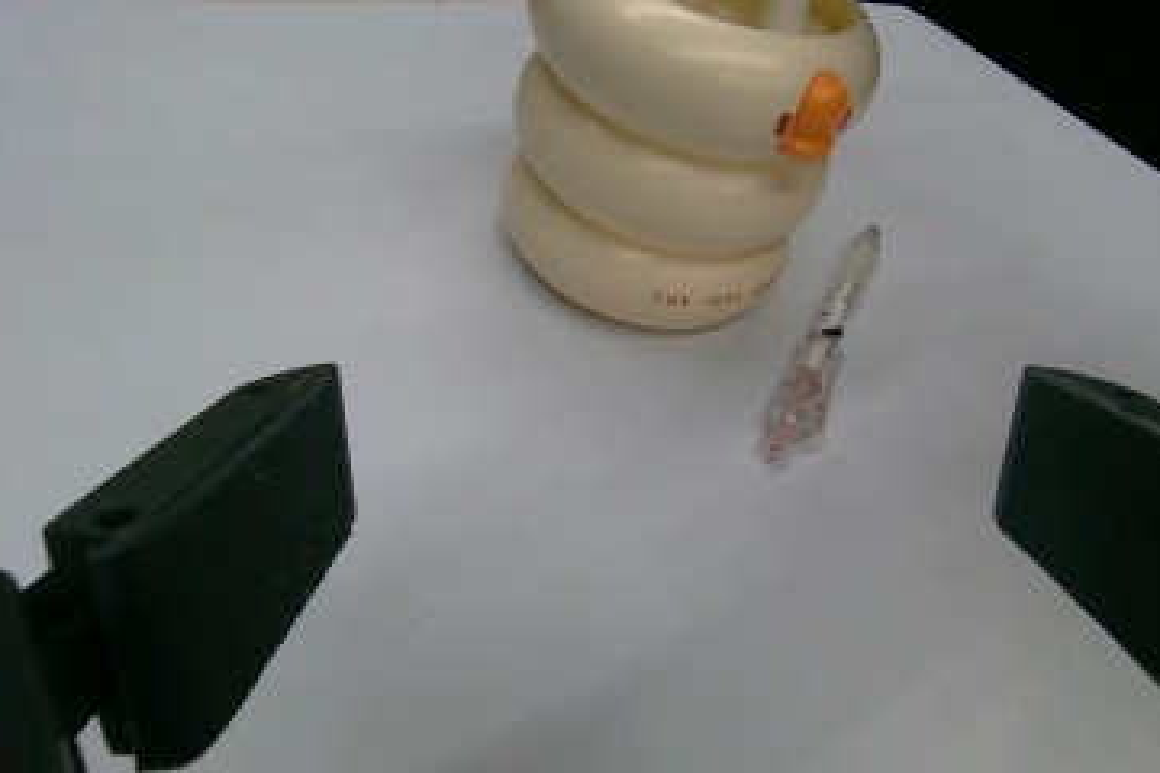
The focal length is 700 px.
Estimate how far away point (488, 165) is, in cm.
27.5
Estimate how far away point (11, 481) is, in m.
0.15
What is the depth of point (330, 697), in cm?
13.9
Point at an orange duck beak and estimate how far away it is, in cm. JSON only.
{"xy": [816, 114], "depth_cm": 17.3}
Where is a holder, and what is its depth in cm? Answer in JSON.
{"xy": [687, 159], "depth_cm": 18.7}
